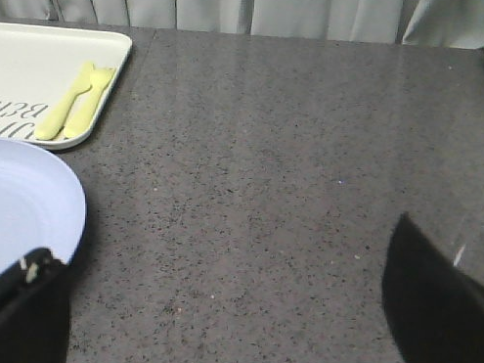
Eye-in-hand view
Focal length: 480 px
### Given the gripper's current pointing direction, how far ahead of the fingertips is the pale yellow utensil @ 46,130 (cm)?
About 36.5cm

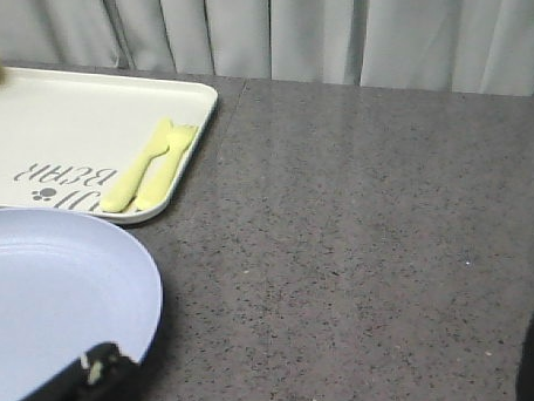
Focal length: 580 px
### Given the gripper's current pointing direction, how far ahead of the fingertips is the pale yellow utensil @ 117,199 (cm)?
About 36.5cm

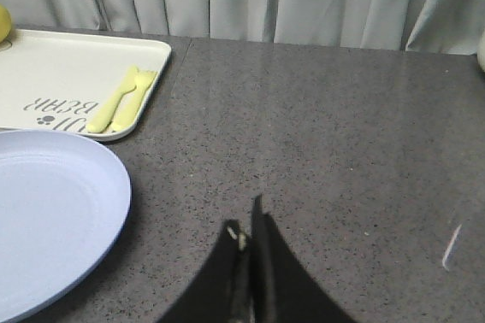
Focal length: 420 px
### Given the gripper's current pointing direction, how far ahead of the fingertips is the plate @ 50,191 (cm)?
About 26.2cm

